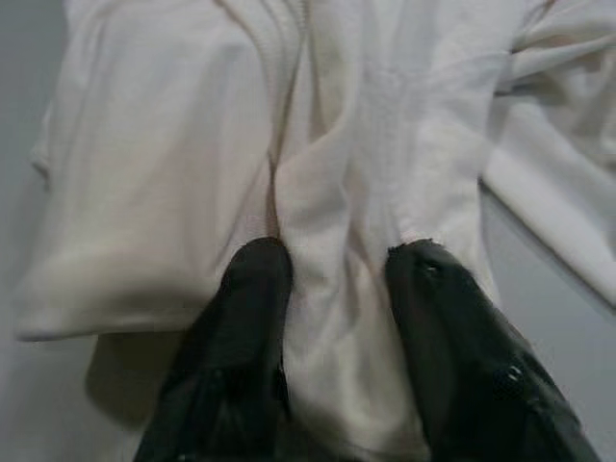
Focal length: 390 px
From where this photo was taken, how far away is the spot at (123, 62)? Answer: 3.8 in
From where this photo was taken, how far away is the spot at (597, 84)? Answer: 4.7 in
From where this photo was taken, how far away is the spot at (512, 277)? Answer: 4.1 in
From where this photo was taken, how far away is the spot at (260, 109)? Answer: 4.0 in
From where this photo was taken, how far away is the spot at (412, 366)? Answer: 3.2 in
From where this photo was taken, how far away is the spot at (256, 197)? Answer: 3.9 in
